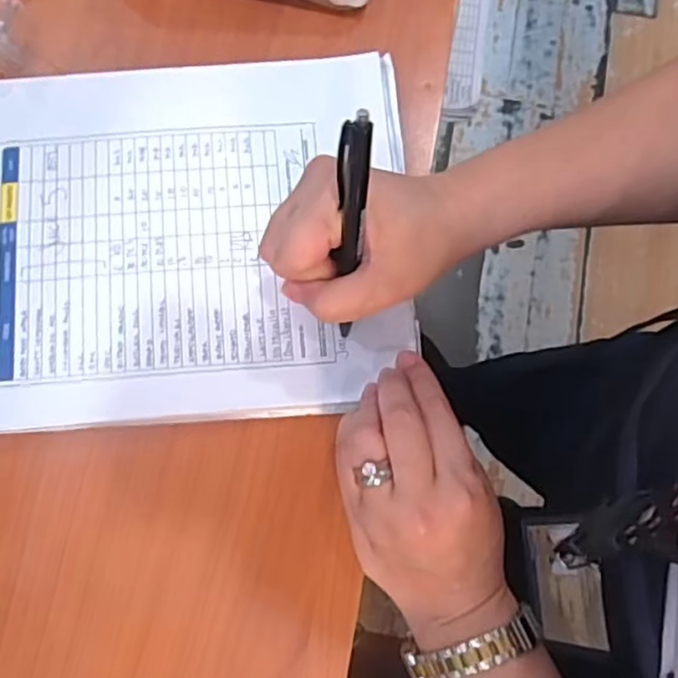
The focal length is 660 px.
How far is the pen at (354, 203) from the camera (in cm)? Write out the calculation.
Edges: (357, 110), (344, 276)
Physical size across the view ≈ 7.7 cm
Size in pixels = √((357 - 344)² + (276 - 110)²) = 167 px
Depth = focal length × physical size / size in pixels = 660 × 7.7 / 167 = 30.4 cm
